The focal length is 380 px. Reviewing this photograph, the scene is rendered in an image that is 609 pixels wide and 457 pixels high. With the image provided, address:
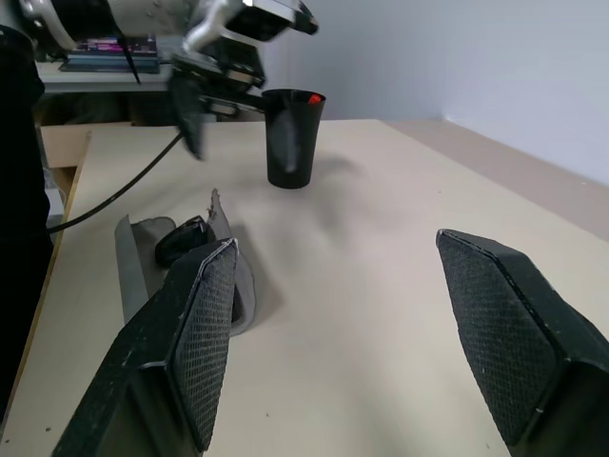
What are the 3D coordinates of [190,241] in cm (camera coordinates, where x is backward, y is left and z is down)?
(-33.7, 10.0, 1.2)

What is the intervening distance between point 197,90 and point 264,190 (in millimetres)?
212

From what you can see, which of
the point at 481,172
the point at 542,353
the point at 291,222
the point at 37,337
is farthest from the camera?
the point at 481,172

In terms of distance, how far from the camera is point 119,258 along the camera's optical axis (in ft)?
1.06

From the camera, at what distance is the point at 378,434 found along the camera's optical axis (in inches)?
8.63

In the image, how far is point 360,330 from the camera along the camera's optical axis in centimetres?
29.0

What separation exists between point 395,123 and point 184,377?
0.85 meters

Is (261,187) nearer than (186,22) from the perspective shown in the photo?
No

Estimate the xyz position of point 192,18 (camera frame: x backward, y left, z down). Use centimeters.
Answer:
(-29.9, 8.8, -16.8)

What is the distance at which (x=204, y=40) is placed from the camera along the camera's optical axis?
287 mm

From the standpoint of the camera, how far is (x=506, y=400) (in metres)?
0.07

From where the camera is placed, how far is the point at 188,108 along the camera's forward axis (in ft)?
0.88

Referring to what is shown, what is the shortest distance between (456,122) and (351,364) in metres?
0.77

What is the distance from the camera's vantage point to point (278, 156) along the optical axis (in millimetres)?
469

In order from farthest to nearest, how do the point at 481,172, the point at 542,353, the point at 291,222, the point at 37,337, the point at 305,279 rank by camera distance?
the point at 481,172 → the point at 291,222 → the point at 305,279 → the point at 37,337 → the point at 542,353

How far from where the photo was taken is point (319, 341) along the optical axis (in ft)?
0.91

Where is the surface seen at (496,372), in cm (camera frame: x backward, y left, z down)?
(-7.3, -3.8, 2.8)

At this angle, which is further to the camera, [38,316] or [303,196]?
[303,196]

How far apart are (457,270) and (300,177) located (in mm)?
411

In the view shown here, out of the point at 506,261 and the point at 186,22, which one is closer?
the point at 506,261

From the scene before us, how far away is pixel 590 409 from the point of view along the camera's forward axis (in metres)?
0.06

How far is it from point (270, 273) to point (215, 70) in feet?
0.58

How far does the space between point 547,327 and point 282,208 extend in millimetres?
396
